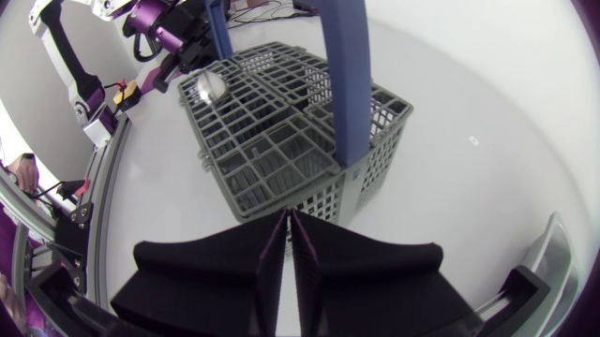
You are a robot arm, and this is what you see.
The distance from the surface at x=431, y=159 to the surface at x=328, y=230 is 25.3 cm.
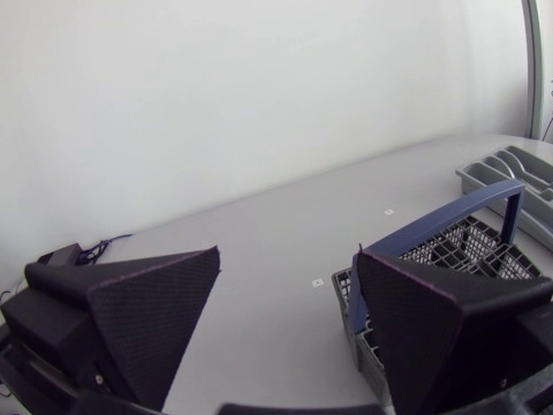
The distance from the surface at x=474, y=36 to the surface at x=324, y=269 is 100.2 cm.
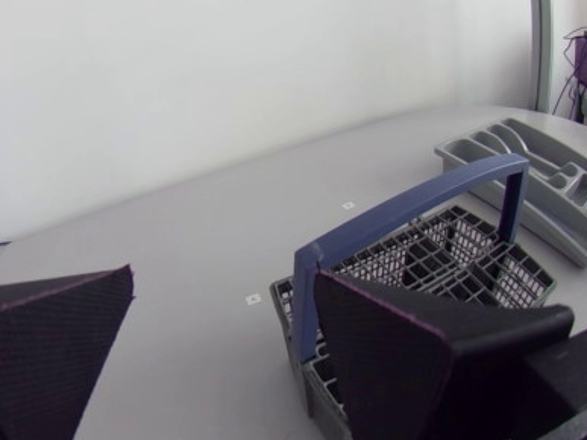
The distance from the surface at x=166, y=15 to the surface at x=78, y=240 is 47.0 cm.
